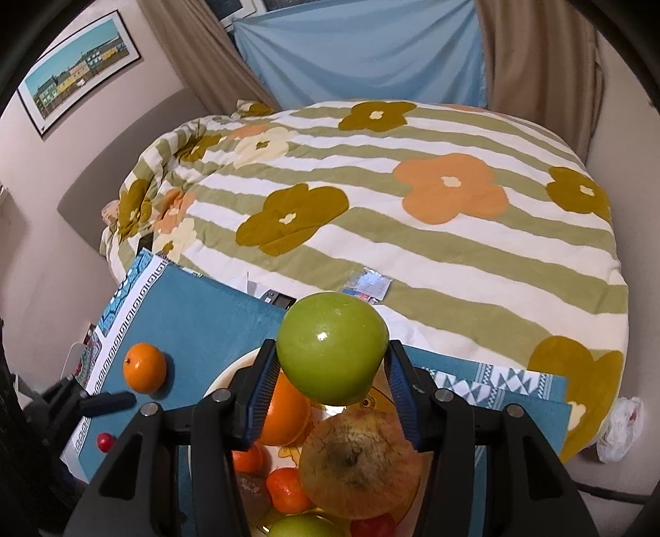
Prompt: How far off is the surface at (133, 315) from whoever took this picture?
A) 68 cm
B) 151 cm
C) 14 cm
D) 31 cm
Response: D

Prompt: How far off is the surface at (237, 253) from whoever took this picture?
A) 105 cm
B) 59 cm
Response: B

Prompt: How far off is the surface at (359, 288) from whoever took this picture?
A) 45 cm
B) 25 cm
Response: A

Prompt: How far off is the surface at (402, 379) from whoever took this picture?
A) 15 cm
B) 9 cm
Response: B

